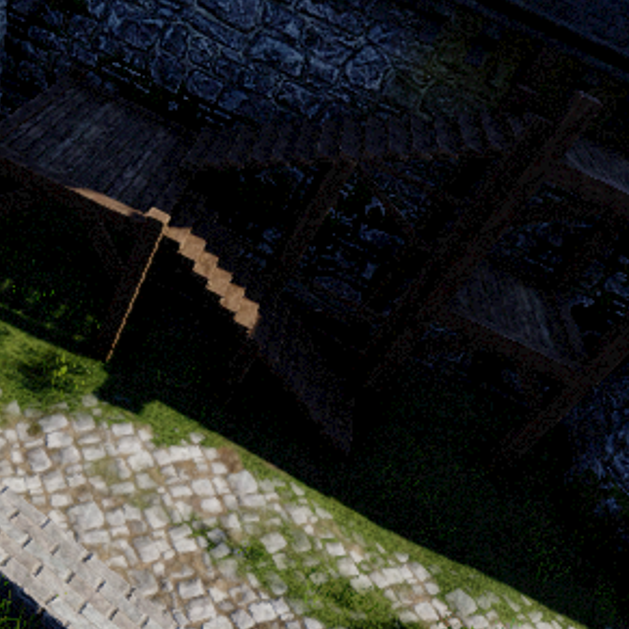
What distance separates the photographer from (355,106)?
14.6 metres

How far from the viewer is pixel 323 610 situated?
10.4 m

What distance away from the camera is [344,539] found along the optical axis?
39.0 feet

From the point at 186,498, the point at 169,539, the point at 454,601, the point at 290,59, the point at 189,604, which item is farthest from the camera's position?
the point at 290,59

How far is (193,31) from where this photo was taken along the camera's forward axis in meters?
13.9

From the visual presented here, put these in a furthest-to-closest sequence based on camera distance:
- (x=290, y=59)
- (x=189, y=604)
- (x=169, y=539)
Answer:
(x=290, y=59) > (x=169, y=539) > (x=189, y=604)

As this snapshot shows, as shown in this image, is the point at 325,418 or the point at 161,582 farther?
the point at 325,418

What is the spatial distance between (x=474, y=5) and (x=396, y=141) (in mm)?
3208

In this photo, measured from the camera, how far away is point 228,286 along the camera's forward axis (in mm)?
11970

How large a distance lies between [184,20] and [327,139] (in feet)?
14.4

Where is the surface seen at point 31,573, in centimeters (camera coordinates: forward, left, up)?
(426, 184, -168)

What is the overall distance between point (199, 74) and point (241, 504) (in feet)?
29.1

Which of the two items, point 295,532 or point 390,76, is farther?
point 390,76

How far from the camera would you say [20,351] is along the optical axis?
447 inches

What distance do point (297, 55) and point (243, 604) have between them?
10.3 meters

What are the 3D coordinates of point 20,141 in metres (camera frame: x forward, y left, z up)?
(10.52, 4.84, 2.83)

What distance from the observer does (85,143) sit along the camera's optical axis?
1142 centimetres

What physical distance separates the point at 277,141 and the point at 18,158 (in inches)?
180

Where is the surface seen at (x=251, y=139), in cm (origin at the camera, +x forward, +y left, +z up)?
(1295, 127, 331)

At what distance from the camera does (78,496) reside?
32.4ft

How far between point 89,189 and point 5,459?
433cm

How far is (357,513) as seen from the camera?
12.5 metres
